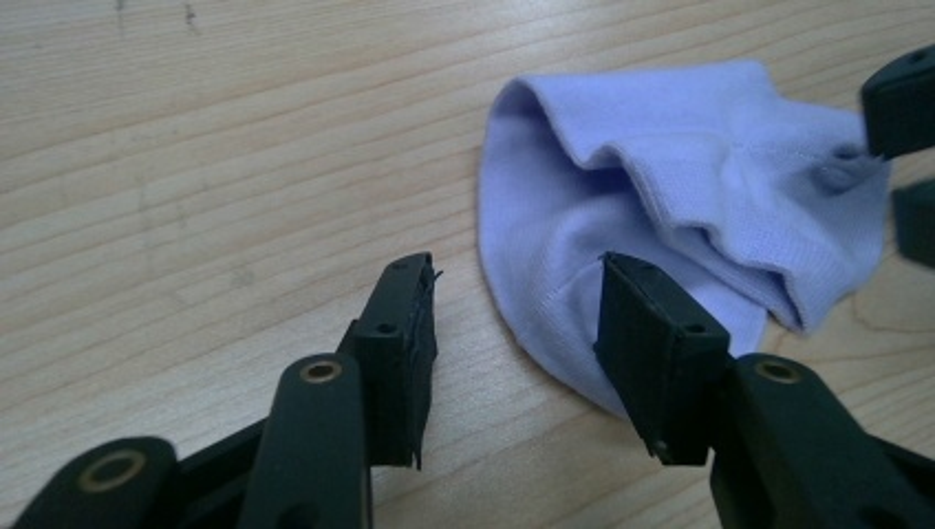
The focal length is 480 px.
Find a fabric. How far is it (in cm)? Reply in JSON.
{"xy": [664, 166], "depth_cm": 10.4}
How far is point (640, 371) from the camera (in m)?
0.076
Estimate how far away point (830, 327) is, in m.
0.124
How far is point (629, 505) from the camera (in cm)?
10.2
